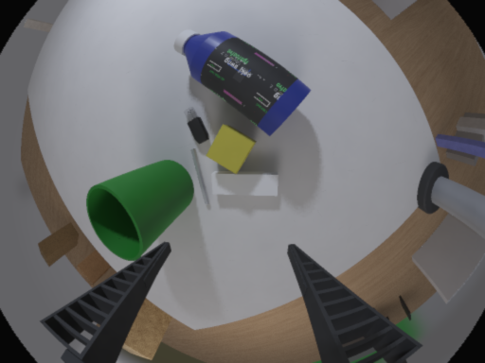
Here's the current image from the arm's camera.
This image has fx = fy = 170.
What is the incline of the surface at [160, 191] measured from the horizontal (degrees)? 90
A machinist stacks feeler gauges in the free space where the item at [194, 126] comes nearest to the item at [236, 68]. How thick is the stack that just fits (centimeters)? 3.2
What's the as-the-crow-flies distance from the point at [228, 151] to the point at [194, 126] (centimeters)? 5.7
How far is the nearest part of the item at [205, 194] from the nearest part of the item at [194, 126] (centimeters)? 0.9
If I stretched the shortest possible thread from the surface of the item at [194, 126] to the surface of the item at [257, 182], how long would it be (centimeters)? 3.7
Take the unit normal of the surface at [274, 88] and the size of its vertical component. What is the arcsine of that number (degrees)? 87
